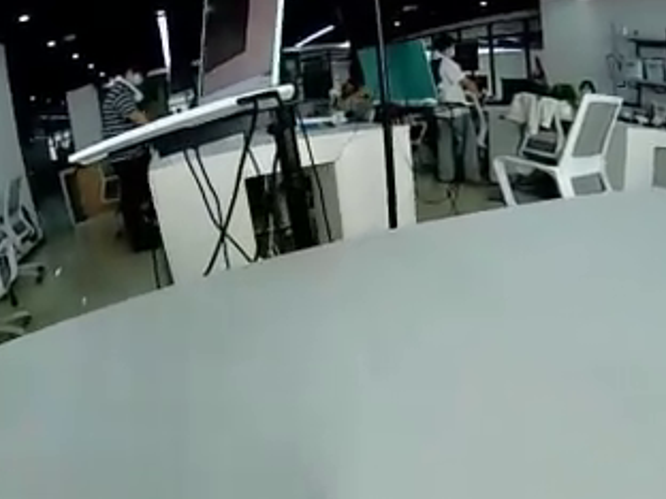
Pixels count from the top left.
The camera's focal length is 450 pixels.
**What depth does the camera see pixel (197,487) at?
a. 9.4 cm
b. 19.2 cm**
b

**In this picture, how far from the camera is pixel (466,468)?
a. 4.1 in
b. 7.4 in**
b

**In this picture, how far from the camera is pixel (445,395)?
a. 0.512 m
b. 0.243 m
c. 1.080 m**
b

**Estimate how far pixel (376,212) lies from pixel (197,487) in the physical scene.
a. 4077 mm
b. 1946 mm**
b

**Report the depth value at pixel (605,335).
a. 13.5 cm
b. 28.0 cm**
b

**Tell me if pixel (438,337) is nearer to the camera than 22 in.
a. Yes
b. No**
a

